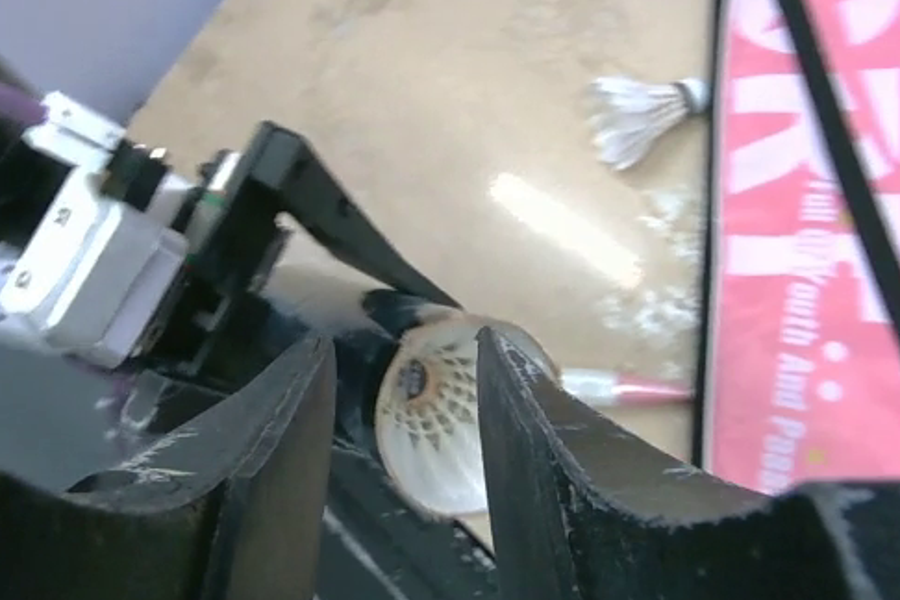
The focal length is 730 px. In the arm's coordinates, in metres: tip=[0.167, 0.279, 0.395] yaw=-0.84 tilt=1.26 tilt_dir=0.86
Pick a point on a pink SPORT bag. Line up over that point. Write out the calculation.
Pink SPORT bag: at (845, 282)
Spot straight below the gripper: (631, 473)
Error right in the image: about 0.140 m
Error up in the image: about 0.105 m
Image right, in the arm's axes = (cos(yaw), sin(yaw)) = (cos(-0.84), sin(-0.84)) = (0.667, -0.745)
Image up, in the arm's axes = (-sin(yaw), cos(yaw)) = (0.745, 0.667)
Move = error right * image right + error up * image up = 0.140 * (0.667, -0.745) + 0.105 * (0.745, 0.667) = (0.172, -0.034) m
New position = tip + move = (0.167, 0.279) + (0.172, -0.034) = (0.339, 0.245) m
Distance to move = sqrt(0.172^2 + (-0.034)^2) = 0.175 m
Lined up already (within 0.02 m)? 0.175 >= 0.02, so no
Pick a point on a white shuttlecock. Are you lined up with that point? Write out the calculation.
White shuttlecock: at (636, 112)
Spot straight below the gripper: (631, 473)
Error right in the image: about 0.033 m
Error up in the image: about 0.231 m
Image right, in the arm's axes = (cos(yaw), sin(yaw)) = (cos(-0.84), sin(-0.84)) = (0.667, -0.745)
Image up, in the arm's axes = (-sin(yaw), cos(yaw)) = (0.745, 0.667)
Move = error right * image right + error up * image up = 0.033 * (0.667, -0.745) + 0.231 * (0.745, 0.667) = (0.194, 0.129) m
New position = tip + move = (0.167, 0.279) + (0.194, 0.129) = (0.361, 0.408) m
Distance to move = sqrt(0.194^2 + 0.129^2) = 0.233 m
Lined up (within 0.02 m)? 0.233 >= 0.02, so no
